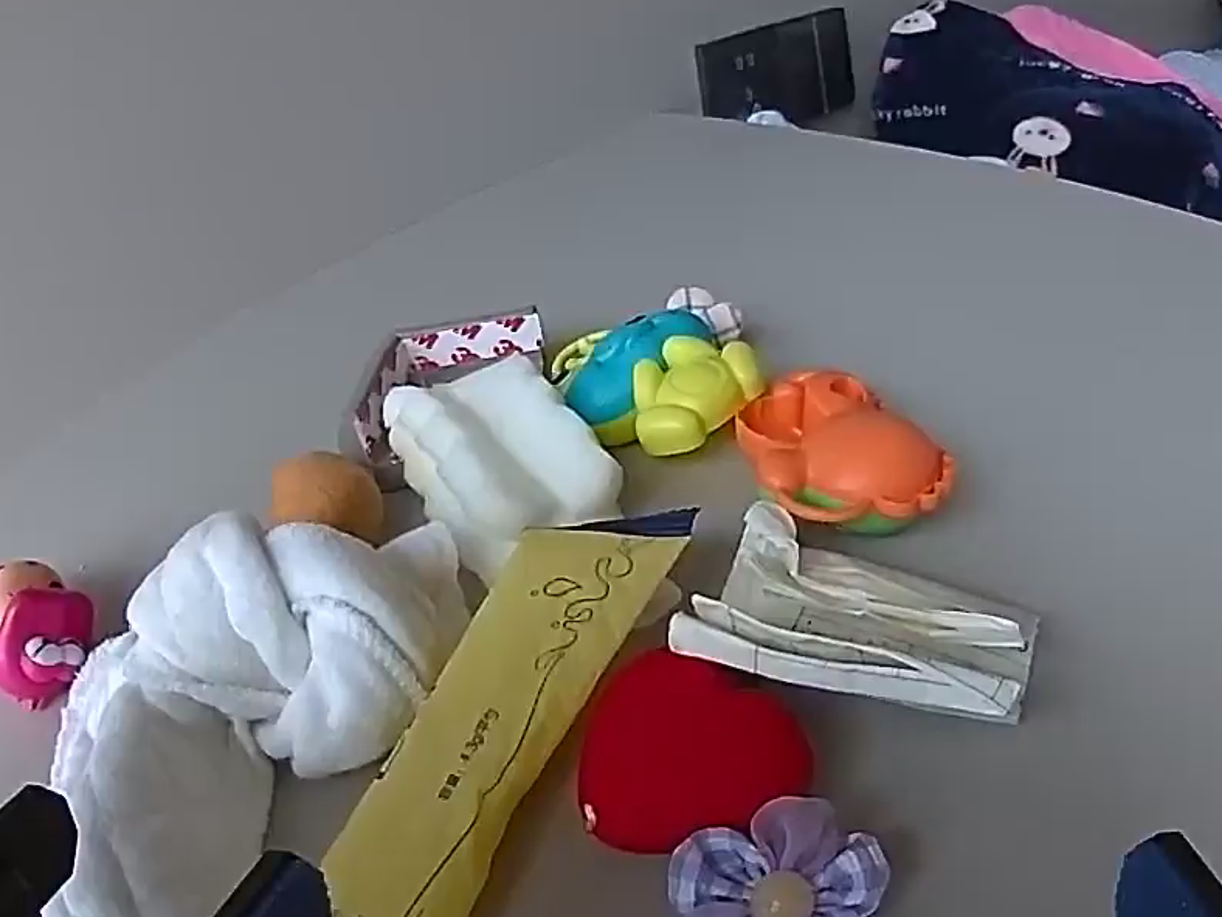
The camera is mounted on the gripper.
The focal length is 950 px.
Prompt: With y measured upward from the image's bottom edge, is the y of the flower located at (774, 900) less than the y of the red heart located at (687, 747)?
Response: yes

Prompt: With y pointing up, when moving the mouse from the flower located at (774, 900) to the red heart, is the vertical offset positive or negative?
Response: positive

